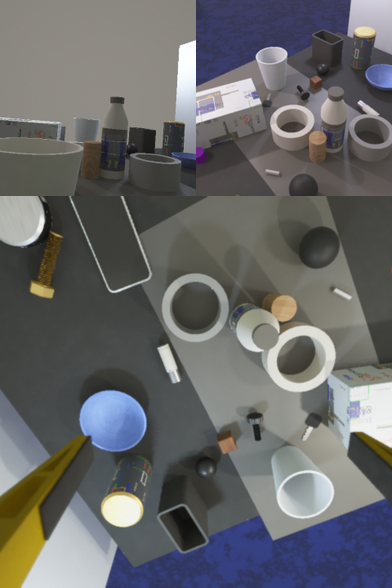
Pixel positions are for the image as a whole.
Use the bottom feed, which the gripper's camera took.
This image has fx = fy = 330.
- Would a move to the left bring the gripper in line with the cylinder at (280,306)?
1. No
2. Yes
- 1
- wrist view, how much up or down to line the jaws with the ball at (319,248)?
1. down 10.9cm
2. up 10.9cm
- 2
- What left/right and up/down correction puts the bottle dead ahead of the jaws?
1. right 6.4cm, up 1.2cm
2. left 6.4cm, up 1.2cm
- 1
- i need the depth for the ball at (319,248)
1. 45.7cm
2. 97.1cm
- 1
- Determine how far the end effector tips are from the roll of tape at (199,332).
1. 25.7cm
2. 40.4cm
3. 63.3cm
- 2
